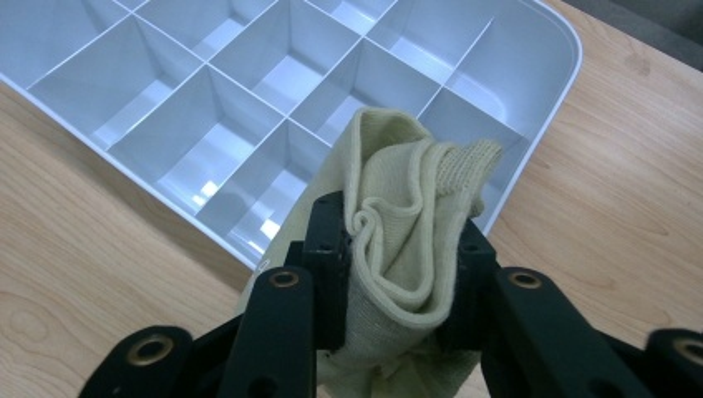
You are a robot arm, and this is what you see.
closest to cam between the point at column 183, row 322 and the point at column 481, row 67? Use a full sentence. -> For the point at column 183, row 322 versus the point at column 481, row 67, closer to the camera is the point at column 183, row 322.
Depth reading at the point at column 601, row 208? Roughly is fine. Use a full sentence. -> The z-distance from the camera to the point at column 601, row 208 is 27 cm.
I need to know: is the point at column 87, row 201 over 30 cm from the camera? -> no
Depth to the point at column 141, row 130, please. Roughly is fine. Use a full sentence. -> Along the camera's viewing axis, the point at column 141, row 130 is 20 cm out.
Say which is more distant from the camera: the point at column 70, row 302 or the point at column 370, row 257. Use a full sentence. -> Of the two, the point at column 70, row 302 and the point at column 370, row 257, the farther is the point at column 70, row 302.
